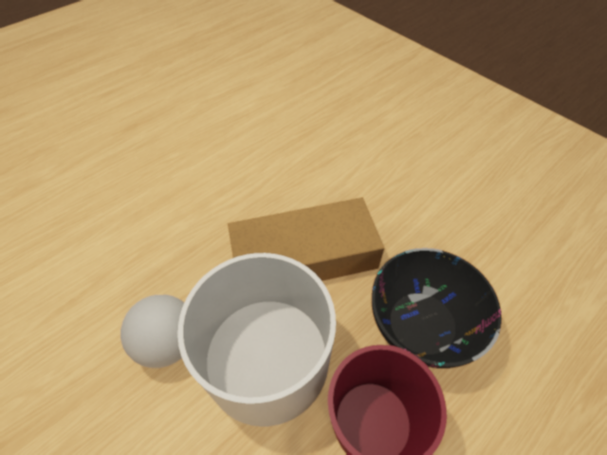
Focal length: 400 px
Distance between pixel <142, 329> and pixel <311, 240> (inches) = 6
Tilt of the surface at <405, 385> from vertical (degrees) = 6
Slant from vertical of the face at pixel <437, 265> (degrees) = 20
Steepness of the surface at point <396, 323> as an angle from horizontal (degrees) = 1
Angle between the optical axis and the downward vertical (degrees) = 36
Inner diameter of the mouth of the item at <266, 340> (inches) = 4
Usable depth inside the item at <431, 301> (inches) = 2
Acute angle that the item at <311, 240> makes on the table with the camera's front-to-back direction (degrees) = 77
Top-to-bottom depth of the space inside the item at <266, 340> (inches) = 3
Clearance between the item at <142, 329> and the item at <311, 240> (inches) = 2
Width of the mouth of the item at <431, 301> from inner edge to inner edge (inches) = 4
